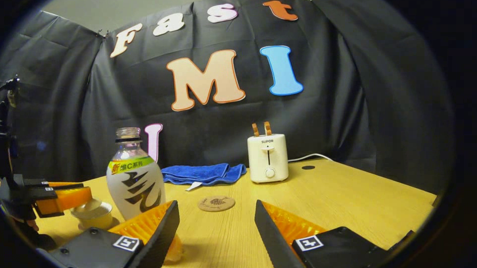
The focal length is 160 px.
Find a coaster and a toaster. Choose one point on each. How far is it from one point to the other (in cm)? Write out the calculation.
Coaster: at (216, 203), depth ≈ 37.8 cm
Toaster: at (268, 158), depth ≈ 46.8 cm
Offset in the image plane ≈ 19.7 cm
Depth offset = 46.8 - 37.8 = 9.0 cm
Total distance = √(offset in the image plane² + depth offset²) = √(19.7² + 9.0²) = 21.7 cm
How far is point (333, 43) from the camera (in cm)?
53.1
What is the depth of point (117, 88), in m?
0.83
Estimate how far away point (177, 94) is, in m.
0.80
